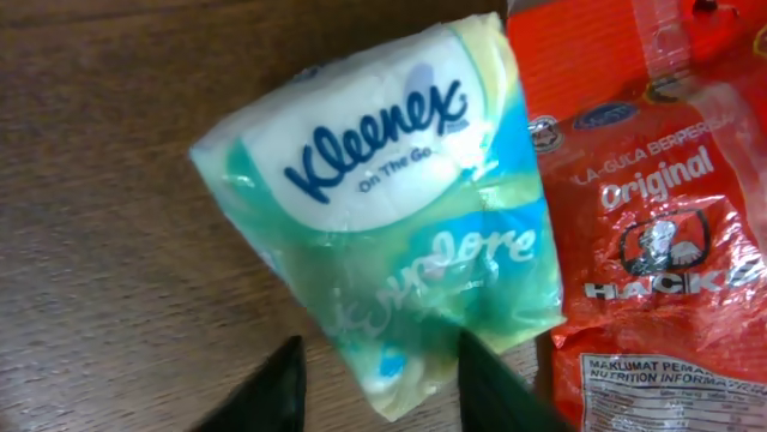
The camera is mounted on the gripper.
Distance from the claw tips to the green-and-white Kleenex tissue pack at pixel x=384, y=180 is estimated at 50 mm.
